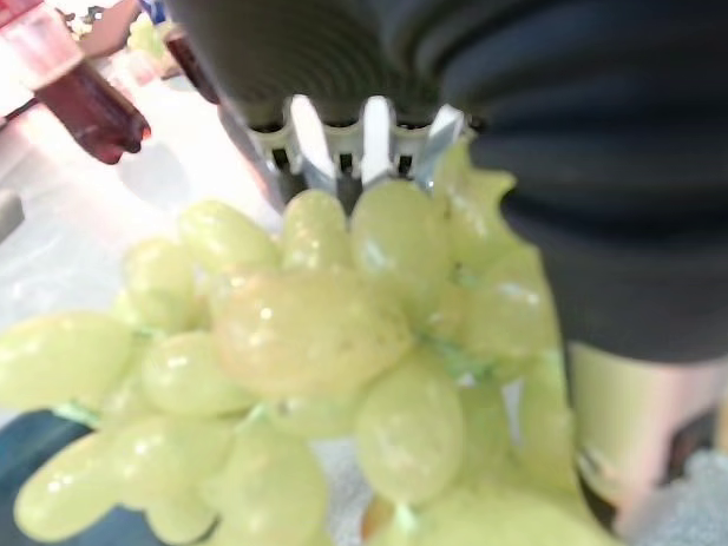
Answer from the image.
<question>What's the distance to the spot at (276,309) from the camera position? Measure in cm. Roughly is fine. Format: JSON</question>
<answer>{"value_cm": 7}</answer>
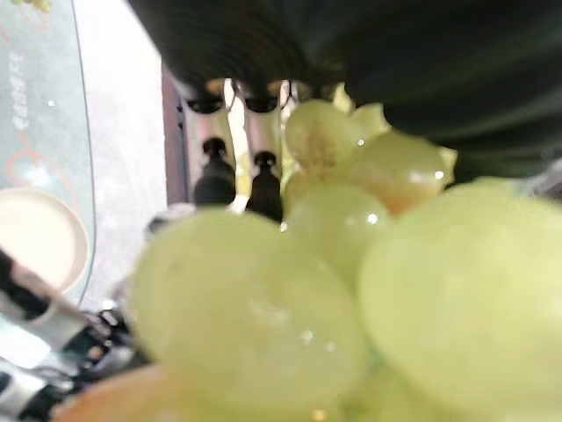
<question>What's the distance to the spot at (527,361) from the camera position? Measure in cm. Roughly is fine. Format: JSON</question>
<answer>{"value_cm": 7}</answer>
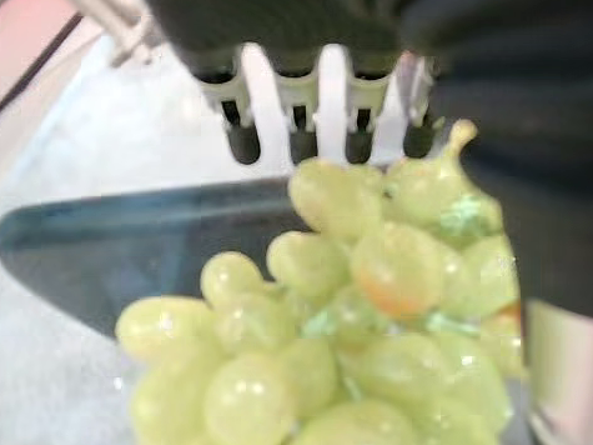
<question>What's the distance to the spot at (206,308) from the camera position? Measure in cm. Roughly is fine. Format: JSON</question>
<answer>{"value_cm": 13}</answer>
